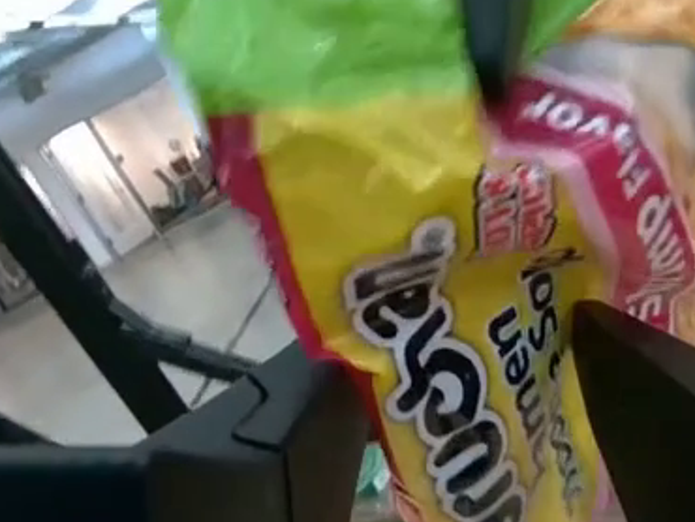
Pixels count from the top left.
[request] How far are the gripper fingertips from the food packet at (455, 216)? Answer in metres. Tell me briefly.
[reply] roughly 0.040 metres
